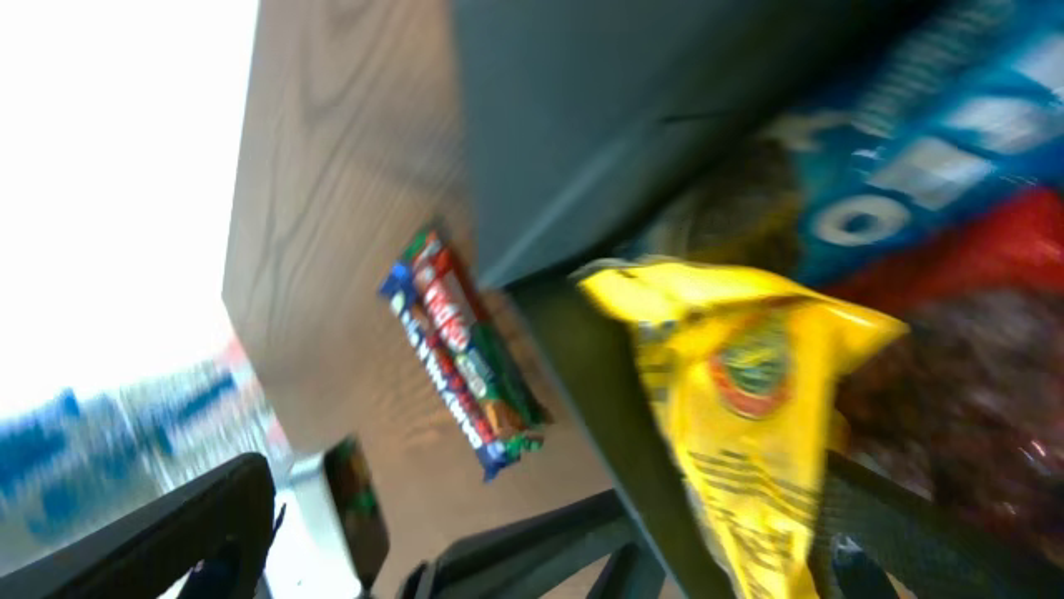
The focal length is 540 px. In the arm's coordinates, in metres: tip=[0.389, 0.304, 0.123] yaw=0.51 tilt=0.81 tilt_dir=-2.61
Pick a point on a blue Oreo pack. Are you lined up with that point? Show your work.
Blue Oreo pack: pixel (918, 142)
Spot straight below the gripper: (816, 286)
Gap right in the picture ≈ 0.024 m
Gap up in the picture ≈ 0.053 m
Picture right, in the arm's axes = (cos(yaw), sin(yaw)) = (cos(0.51), sin(0.51)) = (0.873, 0.488)
Picture up, in the arm's axes = (-sin(yaw), cos(yaw)) = (-0.488, 0.873)
Move = gap right × picture right + gap up × picture up = 0.024 × (0.873, 0.488) + 0.053 × (-0.488, 0.873) = (-0.005, 0.058) m
Target = tip + move = (0.389, 0.304) + (-0.005, 0.058) = (0.384, 0.362) m
Length of the move = √((-0.005)² + 0.058²) = 0.058 m
Lined up (within 0.02 m)? 0.058 ≥ 0.02, so no
